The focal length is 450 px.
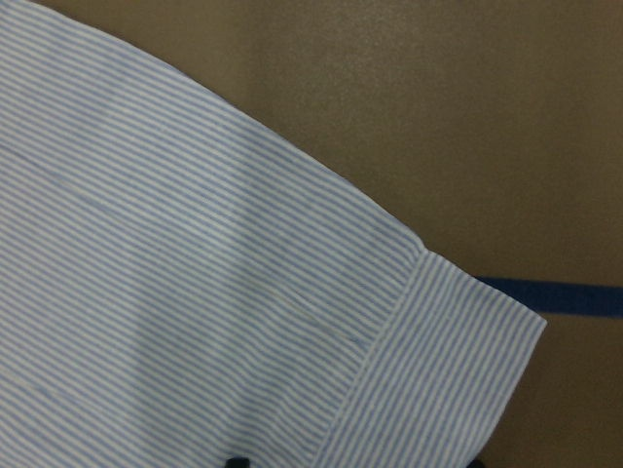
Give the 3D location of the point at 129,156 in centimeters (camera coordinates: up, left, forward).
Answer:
(2.6, 6.3, 15.5)

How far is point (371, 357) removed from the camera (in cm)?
14.4

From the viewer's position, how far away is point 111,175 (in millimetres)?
155

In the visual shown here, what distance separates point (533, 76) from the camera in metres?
0.149

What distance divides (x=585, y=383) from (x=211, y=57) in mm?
163

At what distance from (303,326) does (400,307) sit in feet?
0.105

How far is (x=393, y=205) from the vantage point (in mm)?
149

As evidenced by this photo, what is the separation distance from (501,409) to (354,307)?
0.055 m

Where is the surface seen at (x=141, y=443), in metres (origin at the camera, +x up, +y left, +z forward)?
(-0.068, 0.056, 0.146)

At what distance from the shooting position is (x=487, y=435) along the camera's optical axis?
0.461ft

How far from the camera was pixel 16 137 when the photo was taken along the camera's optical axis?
158 mm

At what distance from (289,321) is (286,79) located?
82 mm

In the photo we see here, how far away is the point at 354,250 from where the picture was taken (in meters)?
0.149

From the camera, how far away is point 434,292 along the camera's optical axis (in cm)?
14.5

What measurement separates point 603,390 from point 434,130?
0.322 feet

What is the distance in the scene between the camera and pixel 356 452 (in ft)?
0.462

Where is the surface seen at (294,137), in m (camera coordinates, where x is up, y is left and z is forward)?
(0.032, 0.006, 0.153)

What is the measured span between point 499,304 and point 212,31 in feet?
0.436
